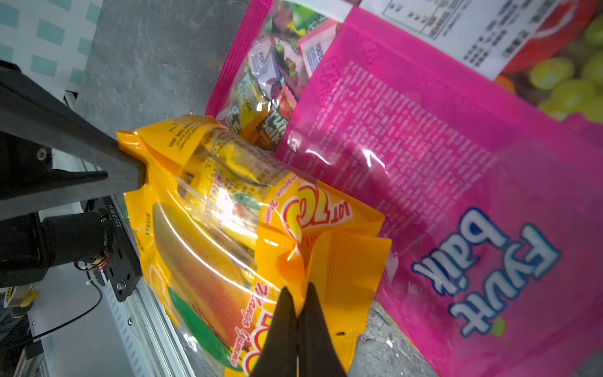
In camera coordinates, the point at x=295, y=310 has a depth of 8cm.
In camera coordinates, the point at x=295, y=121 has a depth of 12cm.
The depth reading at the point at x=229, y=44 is 21cm.
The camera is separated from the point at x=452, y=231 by 10cm.
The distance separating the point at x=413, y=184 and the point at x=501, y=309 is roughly 7cm.
